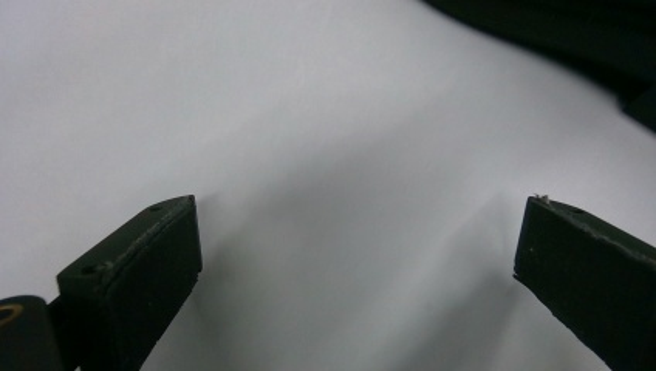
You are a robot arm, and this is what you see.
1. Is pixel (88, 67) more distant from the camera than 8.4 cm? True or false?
true
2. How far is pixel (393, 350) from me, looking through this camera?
10.8 cm
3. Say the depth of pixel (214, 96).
14.4 cm
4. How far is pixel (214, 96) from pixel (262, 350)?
10.2 cm
